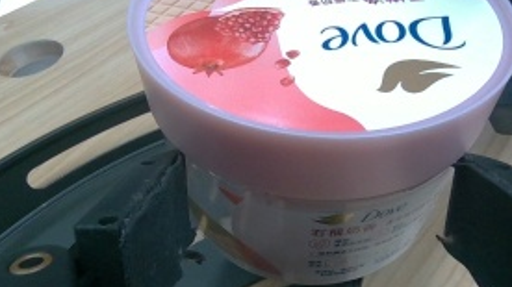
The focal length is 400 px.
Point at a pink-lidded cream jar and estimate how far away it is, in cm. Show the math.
Pixel: (329, 50)
Edges: (154, 113), (488, 113)
Span in pixels = 488 − 154 = 334 px
Real span ≈ 6.5 cm
Depth = focal length × real span ÷ span in pixels = 400 × 6.5 ÷ 334 = 7.8 cm
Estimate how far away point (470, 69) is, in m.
0.076
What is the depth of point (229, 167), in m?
0.077
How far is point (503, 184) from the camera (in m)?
0.076
